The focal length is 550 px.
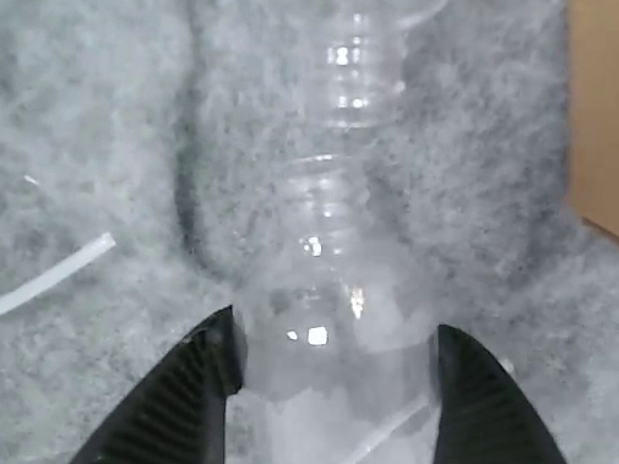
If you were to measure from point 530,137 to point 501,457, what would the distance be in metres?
0.080

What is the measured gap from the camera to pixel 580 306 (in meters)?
0.153

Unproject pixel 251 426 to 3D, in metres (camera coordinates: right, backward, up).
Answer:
(-0.016, -0.149, -0.053)

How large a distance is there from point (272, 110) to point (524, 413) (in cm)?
8.2

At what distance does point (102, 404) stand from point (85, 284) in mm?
35

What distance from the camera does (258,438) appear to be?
15.1 centimetres

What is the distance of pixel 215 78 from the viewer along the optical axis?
0.404ft

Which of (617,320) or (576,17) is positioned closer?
(576,17)

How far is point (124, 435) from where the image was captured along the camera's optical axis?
0.091 meters

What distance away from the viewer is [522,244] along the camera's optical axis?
14.4 cm

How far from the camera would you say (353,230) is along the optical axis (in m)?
0.132

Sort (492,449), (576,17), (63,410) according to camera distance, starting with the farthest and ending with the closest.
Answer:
(63,410)
(576,17)
(492,449)

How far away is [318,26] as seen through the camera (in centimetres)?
12.1

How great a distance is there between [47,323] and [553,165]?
0.132 m

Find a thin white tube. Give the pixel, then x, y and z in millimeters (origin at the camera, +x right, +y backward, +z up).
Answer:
(25, 293), at (-67, -135, -15)

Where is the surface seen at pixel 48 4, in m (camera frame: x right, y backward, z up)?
(-0.052, -0.115, 0.045)

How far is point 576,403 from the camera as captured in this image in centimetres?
16.5

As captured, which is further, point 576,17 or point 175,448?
point 576,17
